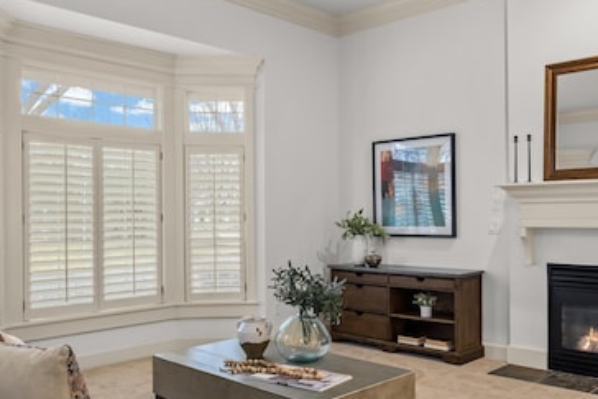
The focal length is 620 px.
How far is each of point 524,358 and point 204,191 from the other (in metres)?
3.07

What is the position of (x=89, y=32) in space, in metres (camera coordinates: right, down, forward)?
(-1.58, -1.28, 4.96)

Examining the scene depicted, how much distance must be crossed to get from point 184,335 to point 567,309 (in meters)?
3.25

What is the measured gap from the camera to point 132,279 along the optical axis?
5.31 meters

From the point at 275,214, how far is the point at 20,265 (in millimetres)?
2066

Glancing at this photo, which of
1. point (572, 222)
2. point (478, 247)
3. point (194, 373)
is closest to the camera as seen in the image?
point (194, 373)

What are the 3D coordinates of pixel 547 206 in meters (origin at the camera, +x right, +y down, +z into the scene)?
(1.87, 0.05, 4.44)

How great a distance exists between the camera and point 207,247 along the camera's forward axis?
18.4 feet

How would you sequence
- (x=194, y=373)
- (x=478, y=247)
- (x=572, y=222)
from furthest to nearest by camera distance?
1. (x=478, y=247)
2. (x=572, y=222)
3. (x=194, y=373)

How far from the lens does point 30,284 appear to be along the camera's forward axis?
4.77m

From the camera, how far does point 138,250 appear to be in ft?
17.6

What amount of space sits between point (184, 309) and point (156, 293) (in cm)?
29

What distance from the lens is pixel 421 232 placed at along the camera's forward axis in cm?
547

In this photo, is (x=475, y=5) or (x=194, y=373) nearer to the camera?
(x=194, y=373)

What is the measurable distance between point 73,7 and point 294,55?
81.3 inches

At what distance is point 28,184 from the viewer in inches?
189

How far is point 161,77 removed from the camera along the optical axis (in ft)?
18.4

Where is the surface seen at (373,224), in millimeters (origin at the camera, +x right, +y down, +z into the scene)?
(722, 236, 5835)

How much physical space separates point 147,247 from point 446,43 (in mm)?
3124

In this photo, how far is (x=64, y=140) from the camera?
5.02 m

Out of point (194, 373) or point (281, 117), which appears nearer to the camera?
point (194, 373)

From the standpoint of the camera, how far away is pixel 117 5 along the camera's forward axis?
15.5 ft
